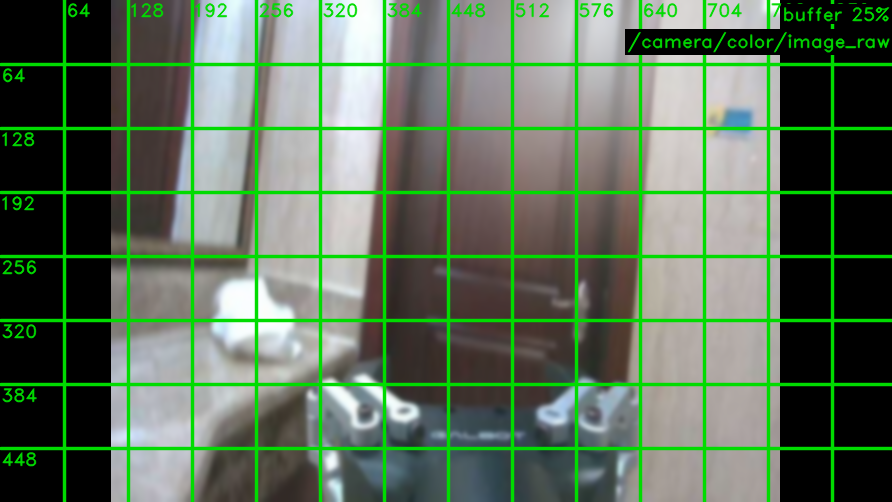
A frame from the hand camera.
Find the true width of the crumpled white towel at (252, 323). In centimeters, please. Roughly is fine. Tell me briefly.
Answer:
The crumpled white towel at (252, 323) measures 19 cm across.
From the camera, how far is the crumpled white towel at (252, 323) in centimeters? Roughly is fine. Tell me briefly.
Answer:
Along the camera's viewing axis, the crumpled white towel at (252, 323) is 74 cm out.
